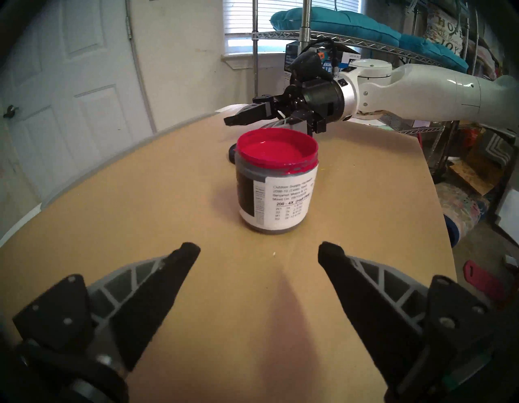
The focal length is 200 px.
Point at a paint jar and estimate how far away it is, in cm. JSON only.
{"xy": [280, 150], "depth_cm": 18.2}
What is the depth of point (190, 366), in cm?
10.5
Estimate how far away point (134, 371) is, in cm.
9.8
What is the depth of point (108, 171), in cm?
26.7
